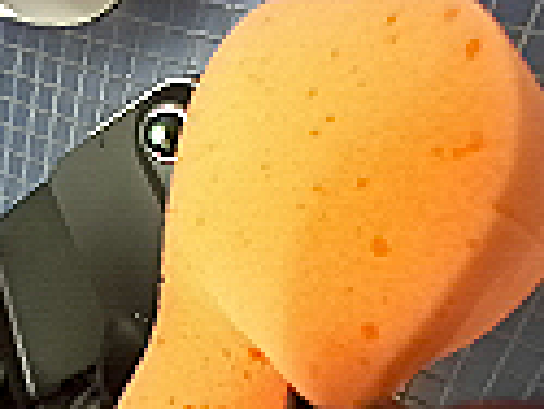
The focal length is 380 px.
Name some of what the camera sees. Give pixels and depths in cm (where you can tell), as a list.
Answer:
- dark blue tiled floor (15,110): 74.3 cm
- orange sponge (363,197)

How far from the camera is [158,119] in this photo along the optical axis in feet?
1.164

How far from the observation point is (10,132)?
0.755m

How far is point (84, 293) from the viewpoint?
457mm

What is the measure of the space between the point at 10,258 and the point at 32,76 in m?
0.414

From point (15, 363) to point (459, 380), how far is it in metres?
0.657

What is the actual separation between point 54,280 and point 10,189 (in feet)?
1.445

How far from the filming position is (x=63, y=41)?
0.689 m

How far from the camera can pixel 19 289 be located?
48.4 centimetres

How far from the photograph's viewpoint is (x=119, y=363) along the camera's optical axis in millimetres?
372

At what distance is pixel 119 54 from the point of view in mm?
665

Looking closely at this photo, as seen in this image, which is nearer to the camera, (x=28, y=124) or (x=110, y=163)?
(x=110, y=163)

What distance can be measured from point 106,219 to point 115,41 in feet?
1.362

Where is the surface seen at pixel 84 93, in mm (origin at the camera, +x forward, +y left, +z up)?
(695, 348, 206)

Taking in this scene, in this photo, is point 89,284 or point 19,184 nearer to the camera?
point 89,284

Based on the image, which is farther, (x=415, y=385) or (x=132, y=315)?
(x=415, y=385)

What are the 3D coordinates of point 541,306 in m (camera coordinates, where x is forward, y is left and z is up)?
(0.573, -0.400, -0.152)

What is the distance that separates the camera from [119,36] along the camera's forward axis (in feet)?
2.163
